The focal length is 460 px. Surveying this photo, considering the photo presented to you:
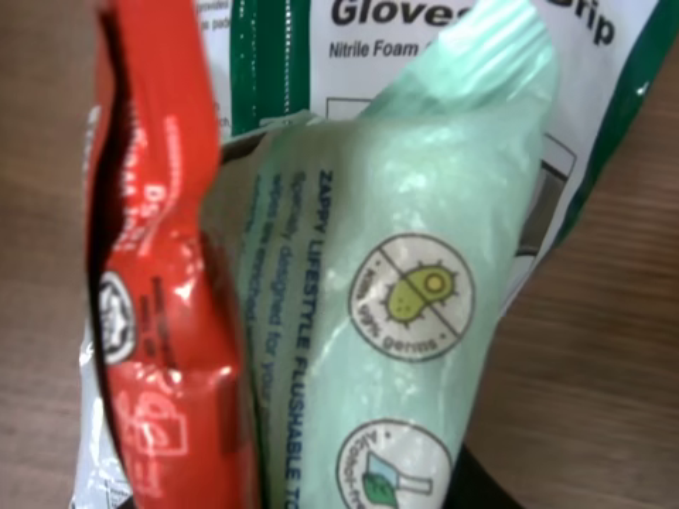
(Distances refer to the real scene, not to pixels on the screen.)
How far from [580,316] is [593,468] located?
47 mm

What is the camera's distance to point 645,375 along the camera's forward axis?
0.132 m

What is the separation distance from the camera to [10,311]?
149mm

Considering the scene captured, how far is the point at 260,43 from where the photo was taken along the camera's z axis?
116 millimetres

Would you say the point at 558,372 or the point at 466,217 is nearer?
the point at 466,217

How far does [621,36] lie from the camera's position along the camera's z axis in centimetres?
11.9

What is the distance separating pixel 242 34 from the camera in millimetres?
115

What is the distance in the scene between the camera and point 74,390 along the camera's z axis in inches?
5.93

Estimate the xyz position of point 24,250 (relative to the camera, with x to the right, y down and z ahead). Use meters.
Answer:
(-0.102, -0.001, 0.146)

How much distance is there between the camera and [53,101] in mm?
138

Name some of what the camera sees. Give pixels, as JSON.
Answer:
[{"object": "red packet", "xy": [156, 325]}, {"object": "mint-green wipes packet", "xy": [384, 311]}]

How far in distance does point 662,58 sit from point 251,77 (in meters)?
0.107

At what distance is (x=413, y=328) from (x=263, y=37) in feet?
0.283

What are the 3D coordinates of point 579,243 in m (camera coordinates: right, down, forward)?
(0.067, -0.003, 0.130)

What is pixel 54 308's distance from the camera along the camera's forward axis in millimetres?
147

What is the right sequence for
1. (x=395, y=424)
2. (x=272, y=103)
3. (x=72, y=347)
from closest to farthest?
(x=395, y=424) < (x=272, y=103) < (x=72, y=347)

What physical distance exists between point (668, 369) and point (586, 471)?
0.125 feet

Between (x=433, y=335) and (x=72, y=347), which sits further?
(x=72, y=347)
